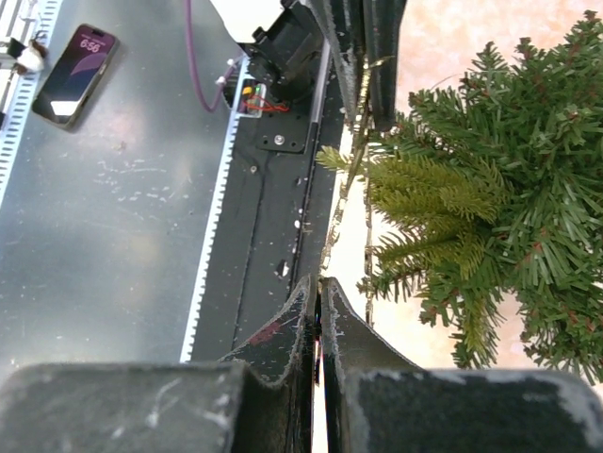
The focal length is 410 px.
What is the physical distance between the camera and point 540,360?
0.228 metres

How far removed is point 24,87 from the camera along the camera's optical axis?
68.5 cm

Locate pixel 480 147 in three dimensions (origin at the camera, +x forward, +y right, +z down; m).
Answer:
(0.233, 0.106, -0.046)

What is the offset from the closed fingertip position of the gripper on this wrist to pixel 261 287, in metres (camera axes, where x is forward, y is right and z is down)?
(0.390, -0.058, 0.058)

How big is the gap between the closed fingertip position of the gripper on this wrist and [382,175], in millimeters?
108

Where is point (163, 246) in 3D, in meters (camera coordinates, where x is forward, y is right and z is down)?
(0.578, -0.190, 0.028)

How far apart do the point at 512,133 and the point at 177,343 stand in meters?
0.476

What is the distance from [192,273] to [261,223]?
0.115 metres

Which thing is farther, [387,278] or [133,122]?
[133,122]

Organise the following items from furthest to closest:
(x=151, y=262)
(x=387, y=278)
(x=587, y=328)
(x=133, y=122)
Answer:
(x=133, y=122) > (x=151, y=262) > (x=387, y=278) > (x=587, y=328)

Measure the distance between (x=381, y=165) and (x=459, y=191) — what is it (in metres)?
0.066

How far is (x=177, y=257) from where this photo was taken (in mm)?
570

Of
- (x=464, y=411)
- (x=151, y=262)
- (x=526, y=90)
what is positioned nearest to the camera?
(x=464, y=411)

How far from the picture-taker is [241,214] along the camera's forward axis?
561mm

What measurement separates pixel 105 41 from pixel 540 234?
0.691m

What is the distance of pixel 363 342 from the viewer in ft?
0.284

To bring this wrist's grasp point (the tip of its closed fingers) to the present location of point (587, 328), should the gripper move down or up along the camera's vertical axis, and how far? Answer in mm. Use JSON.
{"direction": "down", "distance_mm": 24}

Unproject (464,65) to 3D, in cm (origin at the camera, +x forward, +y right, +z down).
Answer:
(54.0, 22.3, -22.0)

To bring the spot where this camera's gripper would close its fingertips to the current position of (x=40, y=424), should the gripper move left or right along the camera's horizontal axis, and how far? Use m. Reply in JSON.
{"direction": "left", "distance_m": 0.027}

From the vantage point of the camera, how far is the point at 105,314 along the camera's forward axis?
577 millimetres

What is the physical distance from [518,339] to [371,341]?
457 millimetres

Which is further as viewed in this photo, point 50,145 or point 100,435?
point 50,145

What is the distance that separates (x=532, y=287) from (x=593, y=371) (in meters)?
0.048

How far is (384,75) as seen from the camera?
11.1 centimetres

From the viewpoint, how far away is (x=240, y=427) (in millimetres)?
33

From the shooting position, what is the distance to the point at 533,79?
18.6cm

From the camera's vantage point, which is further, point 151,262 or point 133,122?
point 133,122
